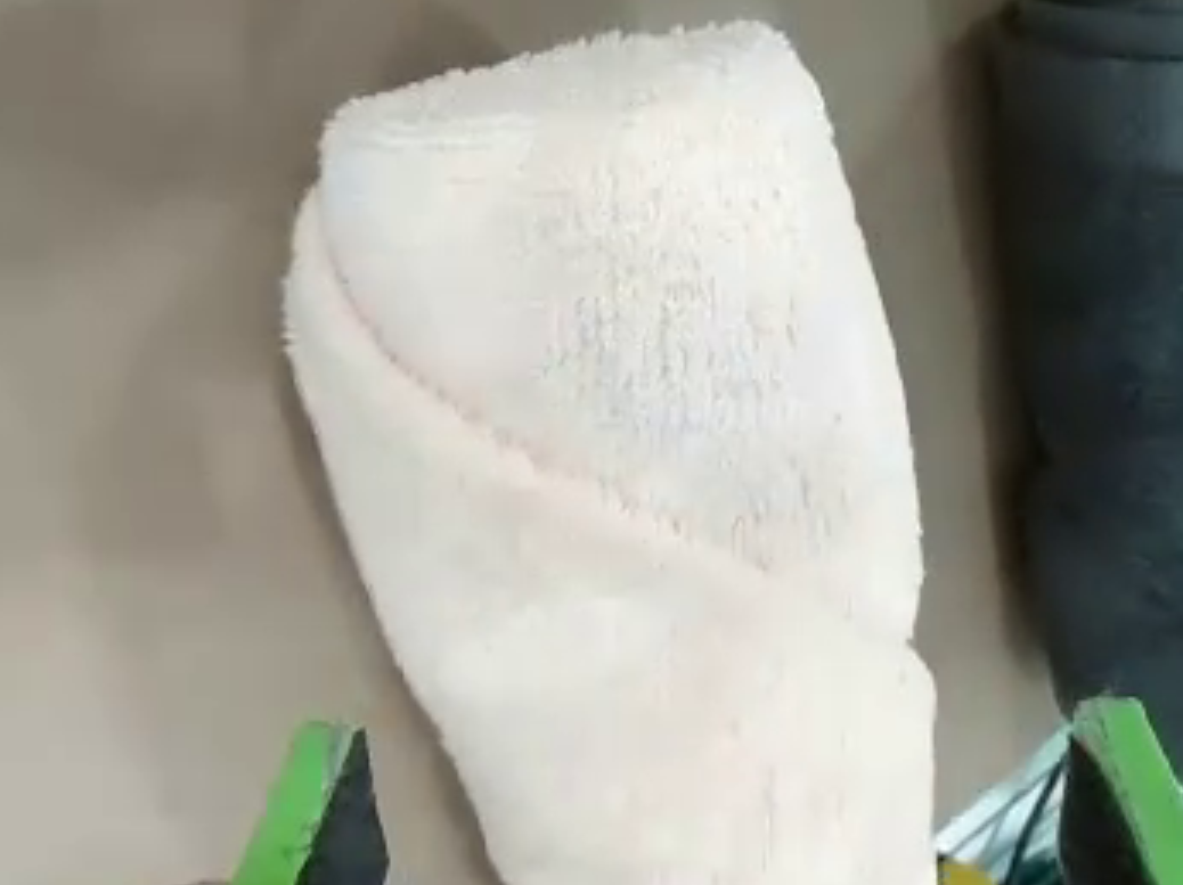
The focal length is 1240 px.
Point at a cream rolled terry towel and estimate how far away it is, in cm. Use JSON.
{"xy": [641, 620], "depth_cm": 15.6}
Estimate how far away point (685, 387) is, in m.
0.15
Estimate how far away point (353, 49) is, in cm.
18.0
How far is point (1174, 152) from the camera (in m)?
0.22
